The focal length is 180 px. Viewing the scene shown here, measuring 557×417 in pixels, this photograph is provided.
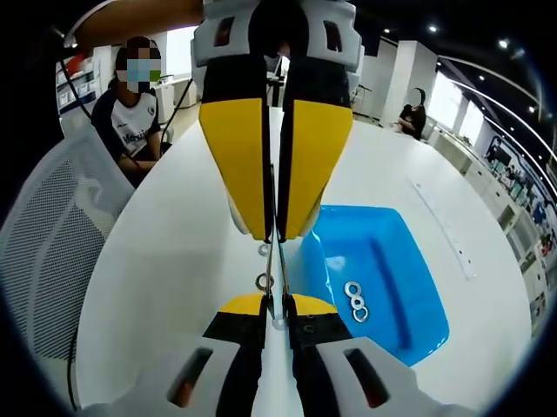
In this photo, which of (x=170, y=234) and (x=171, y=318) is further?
(x=170, y=234)

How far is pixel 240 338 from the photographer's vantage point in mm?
61

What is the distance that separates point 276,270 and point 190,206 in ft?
0.487

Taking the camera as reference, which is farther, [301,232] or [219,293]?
[219,293]

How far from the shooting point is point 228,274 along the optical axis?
17.4 cm

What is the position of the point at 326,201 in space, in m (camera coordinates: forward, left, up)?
(0.271, -0.070, 0.015)

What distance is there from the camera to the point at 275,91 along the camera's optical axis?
2.734ft

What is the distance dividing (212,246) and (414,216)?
0.333 meters

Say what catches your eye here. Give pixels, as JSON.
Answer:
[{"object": "tweezers", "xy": [270, 263]}]

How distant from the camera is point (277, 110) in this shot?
2.076ft

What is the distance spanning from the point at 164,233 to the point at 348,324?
0.231 meters

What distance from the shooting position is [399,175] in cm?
38.0

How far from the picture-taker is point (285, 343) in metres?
0.131

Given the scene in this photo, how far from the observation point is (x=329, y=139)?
0.054 metres

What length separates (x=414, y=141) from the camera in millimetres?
709

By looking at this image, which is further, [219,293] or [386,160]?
[386,160]

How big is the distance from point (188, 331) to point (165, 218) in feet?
0.493

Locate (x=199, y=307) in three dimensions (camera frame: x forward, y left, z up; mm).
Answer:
(144, 75, -90)
